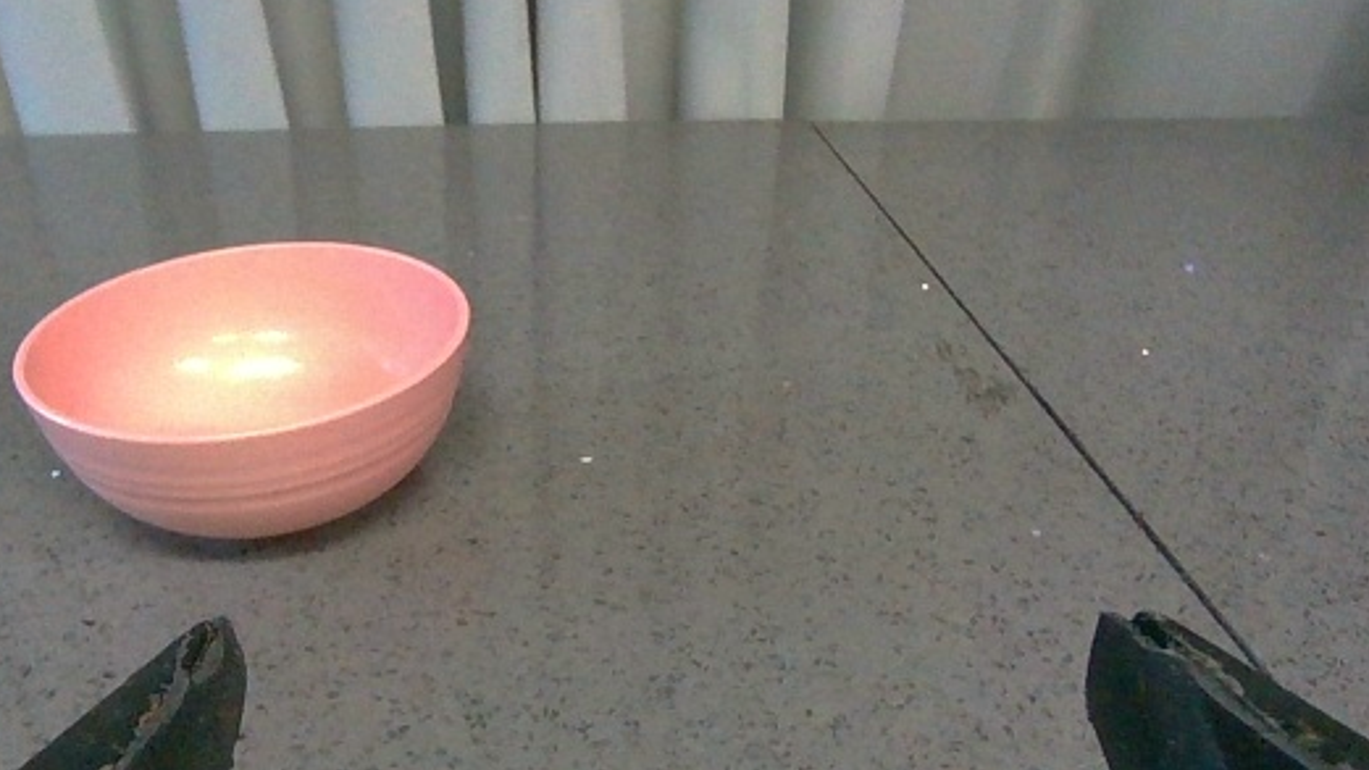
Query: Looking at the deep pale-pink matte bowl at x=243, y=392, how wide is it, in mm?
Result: approx. 118 mm
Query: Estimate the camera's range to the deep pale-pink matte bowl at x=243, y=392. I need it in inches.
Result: approx. 15.5 in
